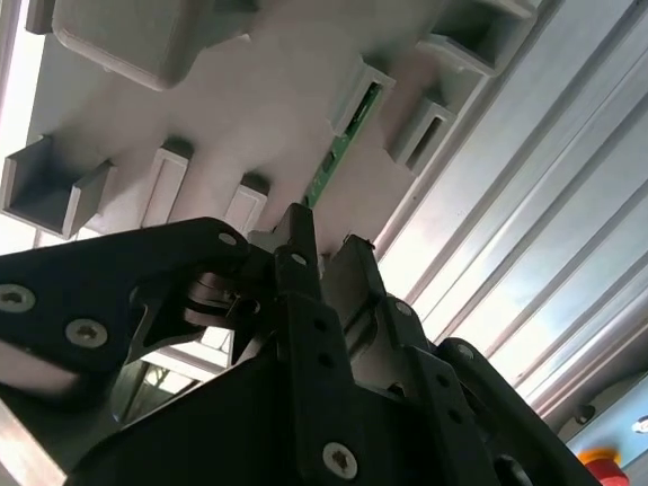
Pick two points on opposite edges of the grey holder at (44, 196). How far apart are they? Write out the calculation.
Real span ≈ 5.1 cm
Opposite edges: (5, 167), (98, 205)
Span in the image = sqrt((98 - 5)^2 + (205 - 167)^2) = 100 px
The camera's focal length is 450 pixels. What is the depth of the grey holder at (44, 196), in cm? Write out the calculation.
Distance = focal length * real span / span in the image = 450 * 5.1 / 100 = 22.9 cm
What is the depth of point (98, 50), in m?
0.10
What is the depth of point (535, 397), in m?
0.35
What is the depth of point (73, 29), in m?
0.10
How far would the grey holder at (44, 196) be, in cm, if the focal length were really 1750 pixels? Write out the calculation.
Distance = focal length * real span / span in the image = 1750 * 5.1 / 100 = 89.2 cm
